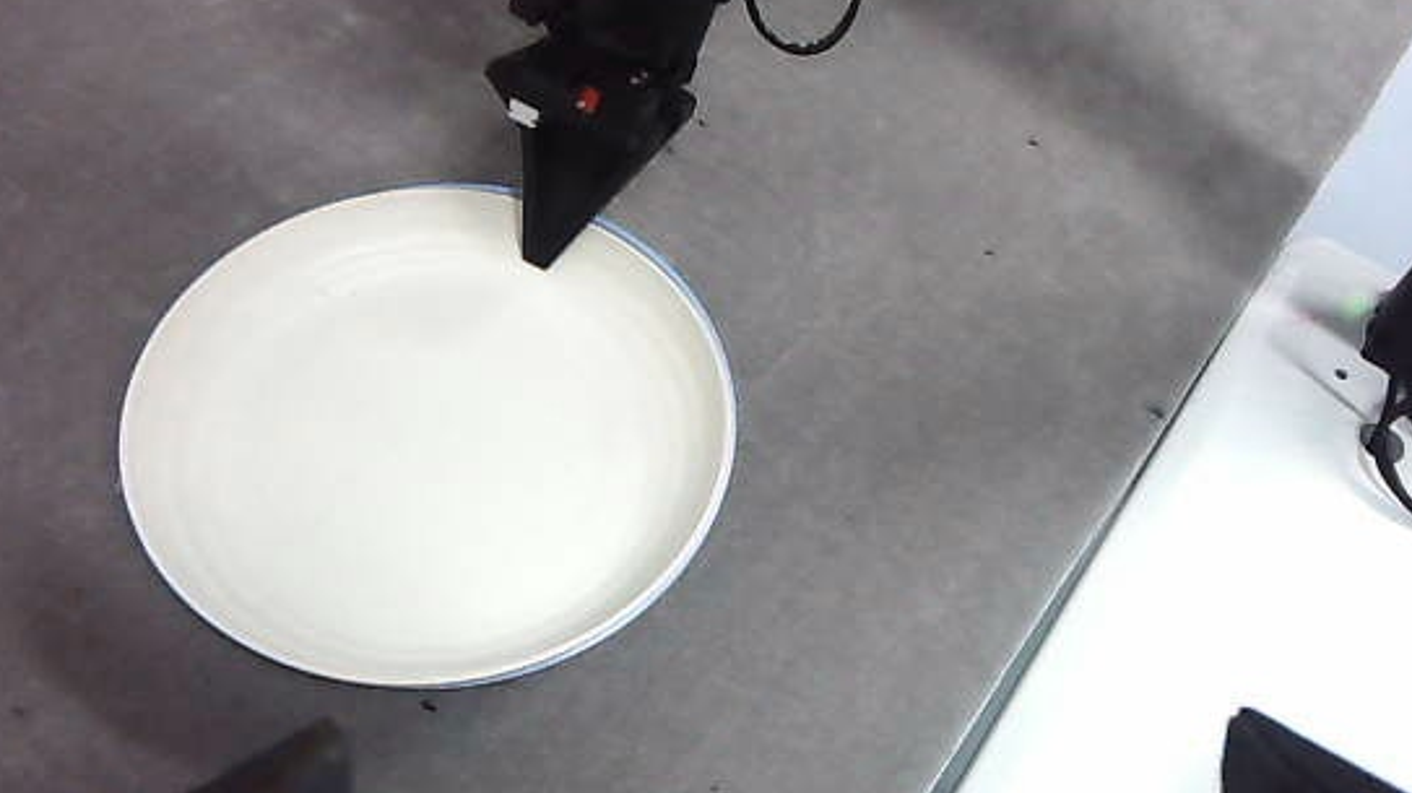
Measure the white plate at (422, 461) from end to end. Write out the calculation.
Actual size ≈ 20.8 cm
Endpoints: (120, 436), (734, 436)
Size in pixels = 734 - 120 = 614 px
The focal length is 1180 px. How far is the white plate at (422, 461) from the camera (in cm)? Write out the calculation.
Distance from the camera = focal length · actual size / size in pixels = 1180 · 20.8 / 614 = 40.0 cm
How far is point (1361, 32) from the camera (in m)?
0.688
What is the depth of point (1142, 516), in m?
0.483
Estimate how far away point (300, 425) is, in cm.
43.1
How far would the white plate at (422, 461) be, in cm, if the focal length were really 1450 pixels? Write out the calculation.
Distance from the camera = focal length · actual size / size in pixels = 1450 · 20.8 / 614 = 49.1 cm
